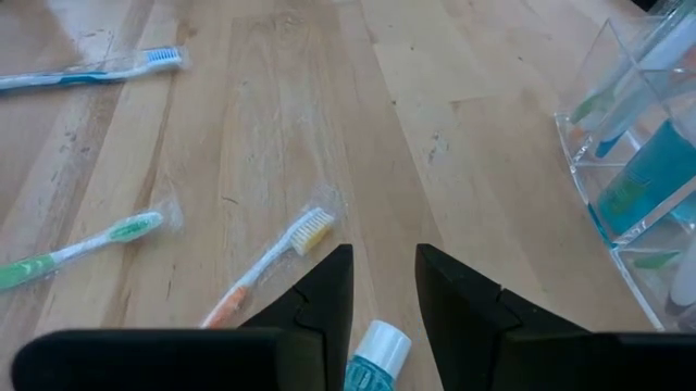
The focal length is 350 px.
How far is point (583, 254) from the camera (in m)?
0.210
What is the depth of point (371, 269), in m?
0.207
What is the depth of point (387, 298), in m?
0.197
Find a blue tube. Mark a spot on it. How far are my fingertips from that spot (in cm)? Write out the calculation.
Where the fingertips would meet: at (383, 257), depth ≈ 10.9 cm
Blue tube: at (653, 174), depth ≈ 18.0 cm
Forward = object depth - fingertip depth = 18.0 - 10.9 = 7.1 cm
Right of the fingertips ≈ 14.6 cm
Down from the fingertips ≈ -3.0 cm
Straight-line distance = √(forward² + right² + down²) = √(7.1² + 14.6² + (-3.0)²) = 16.5 cm
